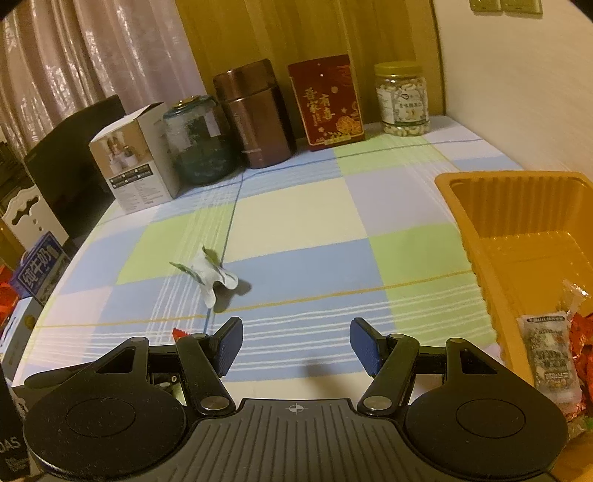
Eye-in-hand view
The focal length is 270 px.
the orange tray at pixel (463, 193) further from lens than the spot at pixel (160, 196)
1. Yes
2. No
2

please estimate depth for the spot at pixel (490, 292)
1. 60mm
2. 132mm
2

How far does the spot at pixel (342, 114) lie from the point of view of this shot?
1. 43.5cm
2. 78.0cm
1

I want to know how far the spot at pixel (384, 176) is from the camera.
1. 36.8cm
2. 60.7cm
1

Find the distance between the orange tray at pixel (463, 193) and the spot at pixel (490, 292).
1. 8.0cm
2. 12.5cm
2

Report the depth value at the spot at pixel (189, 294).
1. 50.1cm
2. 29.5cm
2

